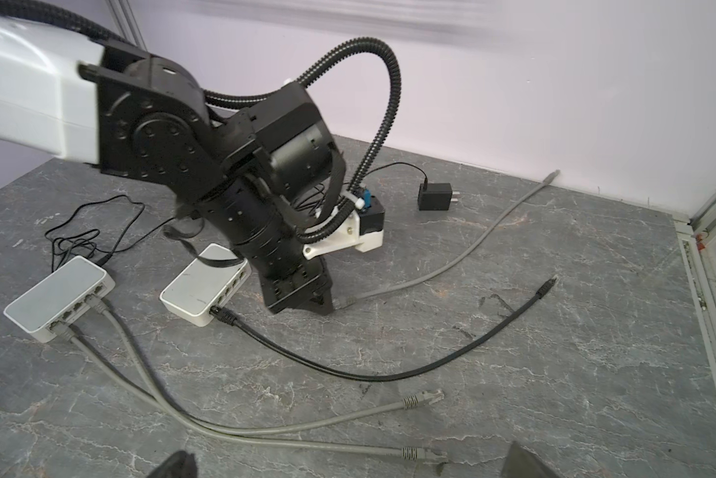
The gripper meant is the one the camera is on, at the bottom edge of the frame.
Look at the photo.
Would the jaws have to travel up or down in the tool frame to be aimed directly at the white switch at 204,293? Shift down.
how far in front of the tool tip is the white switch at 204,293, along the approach 0.309 metres or so.
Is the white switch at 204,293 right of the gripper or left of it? Left, as far as I can tell.
